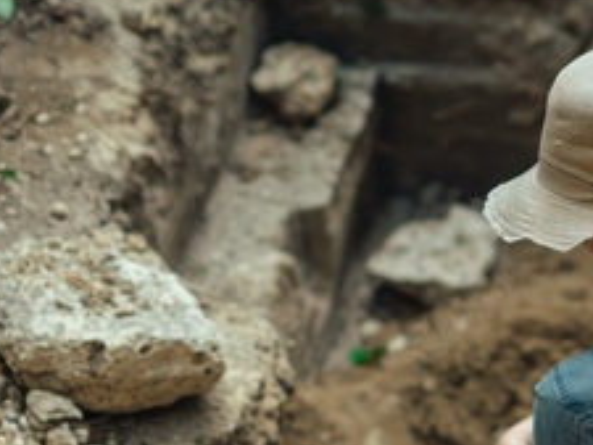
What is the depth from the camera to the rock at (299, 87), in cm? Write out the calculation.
Edge pixels: (250, 82), (337, 82)
Real size parallel to the image plane ≈ 26.5 cm
Apparent size = 337 - 250 = 87 px
Focal length ≈ 1890 px
Depth = focal length * real size / apparent size = 1890 * 26.5 / 87 = 575.7 cm
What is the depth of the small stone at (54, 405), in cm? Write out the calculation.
Edge pixels: (26, 412), (83, 412)
Real size parallel to the image plane ≈ 11.3 cm
Apparent size = 83 - 26 = 57 px
Depth = focal length * real size / apparent size = 1890 * 11.3 / 57 = 374.7 cm
